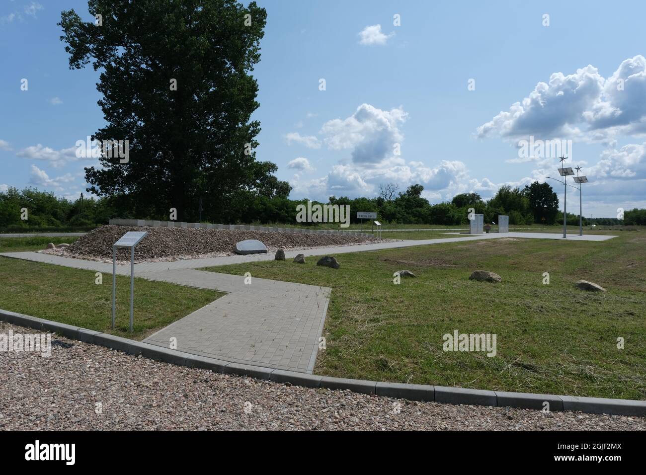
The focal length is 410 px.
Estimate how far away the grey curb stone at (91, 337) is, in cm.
597.3
